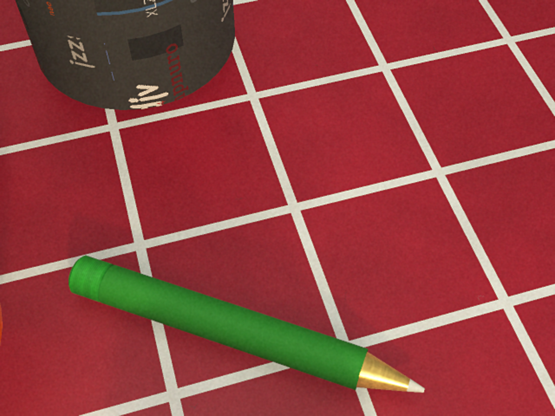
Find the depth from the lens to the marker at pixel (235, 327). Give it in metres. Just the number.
0.213
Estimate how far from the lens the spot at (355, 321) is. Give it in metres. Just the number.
0.226
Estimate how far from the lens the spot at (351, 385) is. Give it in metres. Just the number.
0.207
